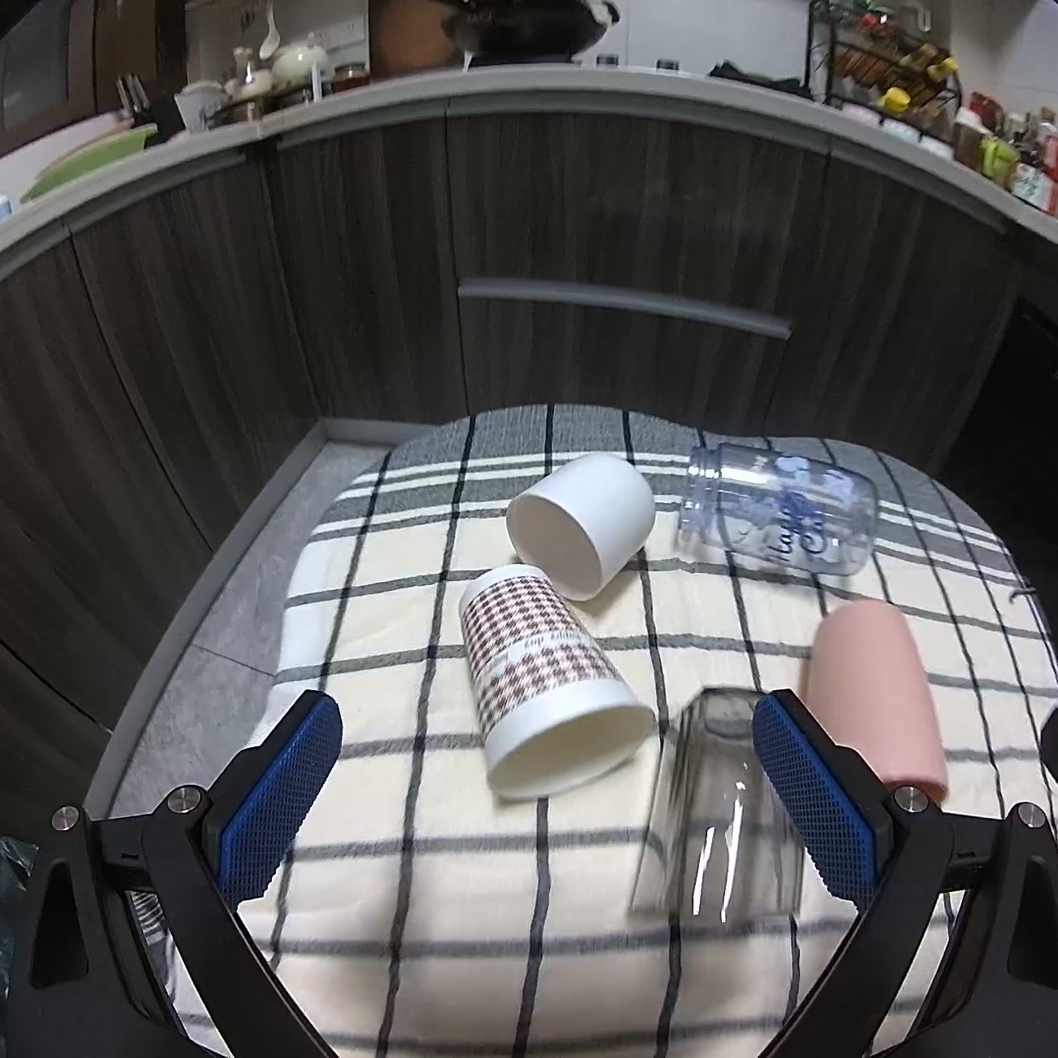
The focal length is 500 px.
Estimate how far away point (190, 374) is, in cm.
65.7
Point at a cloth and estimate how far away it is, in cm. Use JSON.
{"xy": [432, 916], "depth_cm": 17.4}
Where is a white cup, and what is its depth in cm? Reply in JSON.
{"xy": [577, 523], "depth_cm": 24.4}
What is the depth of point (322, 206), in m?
0.69
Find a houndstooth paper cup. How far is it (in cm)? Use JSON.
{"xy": [559, 714], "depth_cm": 17.3}
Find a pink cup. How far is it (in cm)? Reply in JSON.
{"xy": [867, 684], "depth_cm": 18.7}
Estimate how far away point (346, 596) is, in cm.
28.9
